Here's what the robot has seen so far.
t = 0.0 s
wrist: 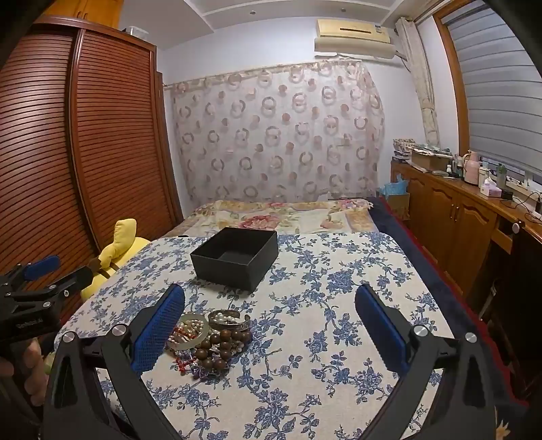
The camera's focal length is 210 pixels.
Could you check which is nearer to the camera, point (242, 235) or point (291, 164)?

point (242, 235)

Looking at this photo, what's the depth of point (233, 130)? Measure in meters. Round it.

2.0 metres

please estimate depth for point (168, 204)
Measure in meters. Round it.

1.4 metres

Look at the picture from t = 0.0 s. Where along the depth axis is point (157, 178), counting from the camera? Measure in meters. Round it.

1.3 metres

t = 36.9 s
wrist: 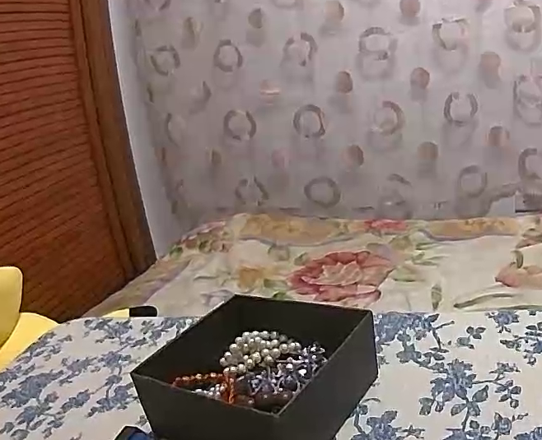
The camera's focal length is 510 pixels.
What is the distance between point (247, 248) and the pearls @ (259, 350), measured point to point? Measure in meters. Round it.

1.1 metres

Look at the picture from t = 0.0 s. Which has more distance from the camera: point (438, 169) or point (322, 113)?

point (322, 113)

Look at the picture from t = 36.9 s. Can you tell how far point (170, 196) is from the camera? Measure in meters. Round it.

2.5 metres

